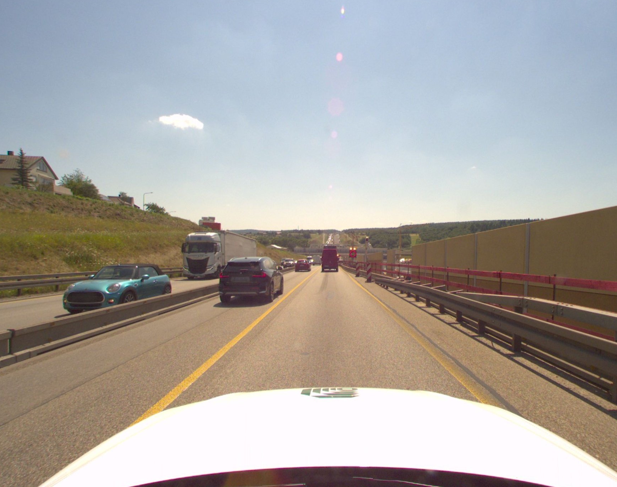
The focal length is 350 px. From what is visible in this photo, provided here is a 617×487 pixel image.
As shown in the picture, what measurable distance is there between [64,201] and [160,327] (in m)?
54.5

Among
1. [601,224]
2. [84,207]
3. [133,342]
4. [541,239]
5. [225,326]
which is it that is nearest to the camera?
[133,342]

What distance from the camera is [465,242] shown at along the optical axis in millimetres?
20083

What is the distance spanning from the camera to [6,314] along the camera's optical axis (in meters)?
10.4

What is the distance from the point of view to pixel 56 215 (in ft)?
154

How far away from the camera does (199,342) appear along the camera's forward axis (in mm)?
6412

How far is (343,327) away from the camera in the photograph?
7.48 meters

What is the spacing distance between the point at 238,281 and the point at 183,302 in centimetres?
205

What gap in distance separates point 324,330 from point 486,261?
13.4 meters

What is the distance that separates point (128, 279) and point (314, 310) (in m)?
6.00

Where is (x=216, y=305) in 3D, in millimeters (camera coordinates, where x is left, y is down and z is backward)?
(3045, 2051, -11601)

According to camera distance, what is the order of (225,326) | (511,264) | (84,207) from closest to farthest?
(225,326), (511,264), (84,207)

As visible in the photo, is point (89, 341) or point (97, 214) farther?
point (97, 214)

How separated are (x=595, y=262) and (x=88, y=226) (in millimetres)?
50371

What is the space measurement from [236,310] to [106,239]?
27.7 meters

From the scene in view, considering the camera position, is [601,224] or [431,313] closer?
[431,313]

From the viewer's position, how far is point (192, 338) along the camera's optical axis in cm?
672

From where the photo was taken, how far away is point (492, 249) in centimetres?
1661

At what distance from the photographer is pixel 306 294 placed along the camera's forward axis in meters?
14.8

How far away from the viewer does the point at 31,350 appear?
5.69 metres

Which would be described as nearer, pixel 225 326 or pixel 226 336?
pixel 226 336

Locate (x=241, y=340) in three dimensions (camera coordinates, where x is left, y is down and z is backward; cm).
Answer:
(125, 181, -654)

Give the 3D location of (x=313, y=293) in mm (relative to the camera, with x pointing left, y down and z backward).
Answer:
(-273, 2190, -15196)
